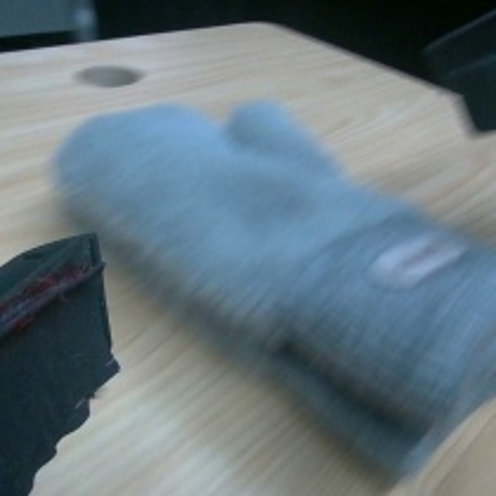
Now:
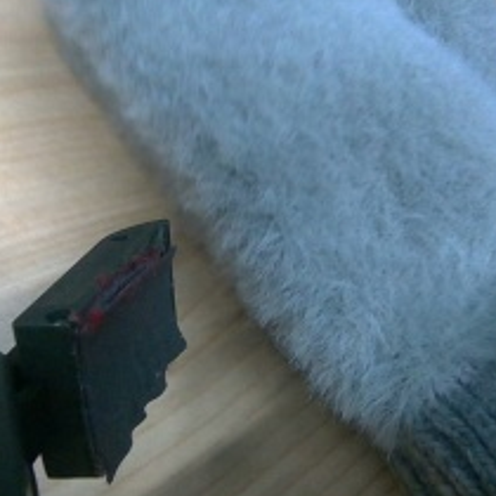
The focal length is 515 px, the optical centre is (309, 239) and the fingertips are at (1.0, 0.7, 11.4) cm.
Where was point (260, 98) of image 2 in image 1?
[173, 192]
